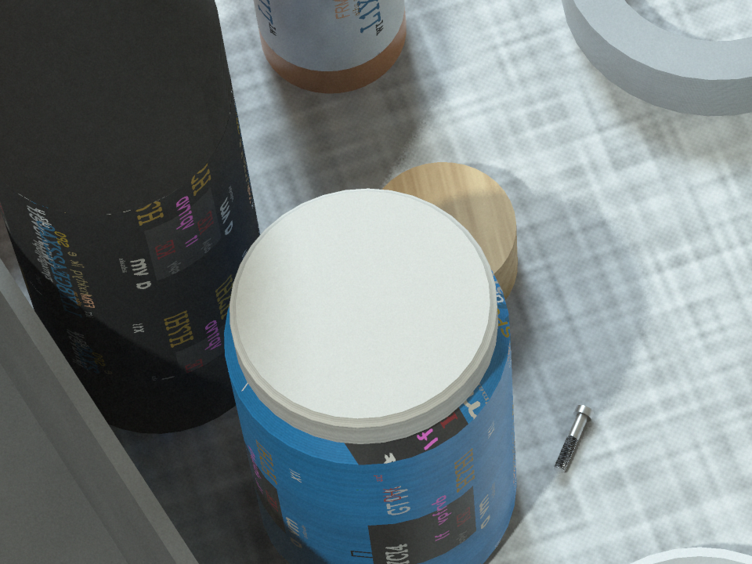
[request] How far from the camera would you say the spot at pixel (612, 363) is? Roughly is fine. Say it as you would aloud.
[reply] one thousand thirty-eight millimetres
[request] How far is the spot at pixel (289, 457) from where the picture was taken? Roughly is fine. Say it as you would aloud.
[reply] nine hundred fourteen millimetres
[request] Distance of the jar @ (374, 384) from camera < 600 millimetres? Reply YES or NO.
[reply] NO
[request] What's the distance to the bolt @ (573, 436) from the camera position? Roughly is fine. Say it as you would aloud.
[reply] one thousand twenty-two millimetres
